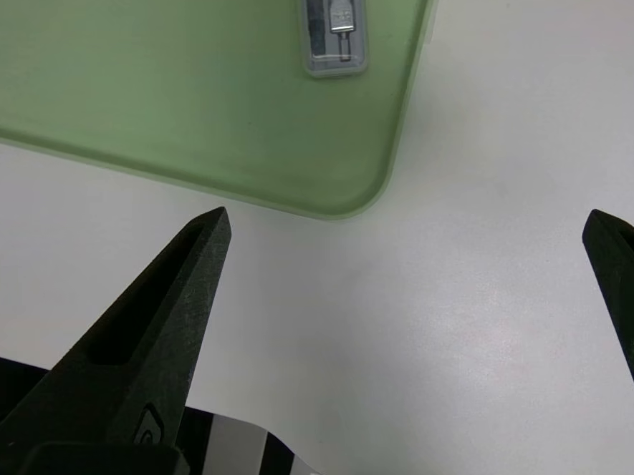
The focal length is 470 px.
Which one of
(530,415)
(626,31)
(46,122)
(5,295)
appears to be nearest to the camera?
(626,31)

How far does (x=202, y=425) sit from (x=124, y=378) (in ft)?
0.908

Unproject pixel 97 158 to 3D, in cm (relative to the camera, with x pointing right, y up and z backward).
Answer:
(-13.3, 4.8, -29.9)

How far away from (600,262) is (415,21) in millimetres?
200

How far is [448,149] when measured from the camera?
10.39 inches

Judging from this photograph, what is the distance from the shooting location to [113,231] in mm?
304

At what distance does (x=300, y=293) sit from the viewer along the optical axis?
0.289 meters

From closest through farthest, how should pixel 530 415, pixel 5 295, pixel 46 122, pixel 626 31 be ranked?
pixel 626 31 → pixel 530 415 → pixel 46 122 → pixel 5 295

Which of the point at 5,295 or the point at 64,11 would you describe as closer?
the point at 64,11

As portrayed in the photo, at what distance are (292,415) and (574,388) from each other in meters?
0.177

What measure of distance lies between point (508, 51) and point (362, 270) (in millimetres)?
151

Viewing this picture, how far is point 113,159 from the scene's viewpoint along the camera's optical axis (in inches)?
11.71

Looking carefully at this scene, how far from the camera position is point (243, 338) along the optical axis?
0.980 ft

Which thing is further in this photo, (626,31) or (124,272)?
(124,272)

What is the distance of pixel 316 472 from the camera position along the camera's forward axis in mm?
304

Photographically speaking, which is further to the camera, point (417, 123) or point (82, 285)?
point (82, 285)

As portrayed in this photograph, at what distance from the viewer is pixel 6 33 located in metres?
0.298

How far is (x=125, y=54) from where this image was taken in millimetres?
288

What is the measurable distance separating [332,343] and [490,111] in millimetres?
167

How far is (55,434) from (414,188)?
0.232 meters

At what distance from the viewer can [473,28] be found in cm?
25.4

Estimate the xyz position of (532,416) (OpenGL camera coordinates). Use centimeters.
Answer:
(13.4, -11.1, -27.3)

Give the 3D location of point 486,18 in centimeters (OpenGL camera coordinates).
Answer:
(9.5, 12.3, -25.3)
